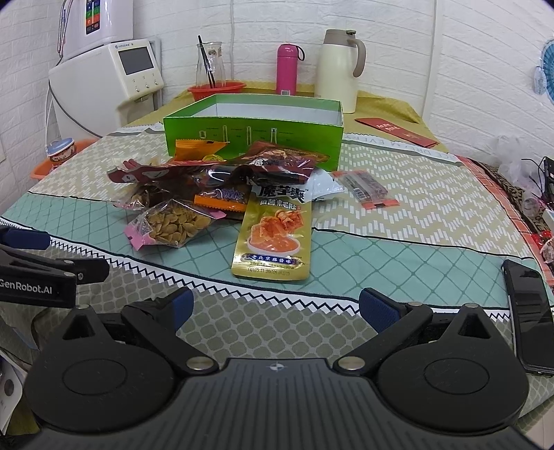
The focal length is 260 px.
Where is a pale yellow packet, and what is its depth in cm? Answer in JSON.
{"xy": [274, 242], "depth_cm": 22.2}
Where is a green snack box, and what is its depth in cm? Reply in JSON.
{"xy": [237, 119], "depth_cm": 34.1}
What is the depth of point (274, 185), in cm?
26.6
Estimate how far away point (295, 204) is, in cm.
25.4
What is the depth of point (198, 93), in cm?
66.9
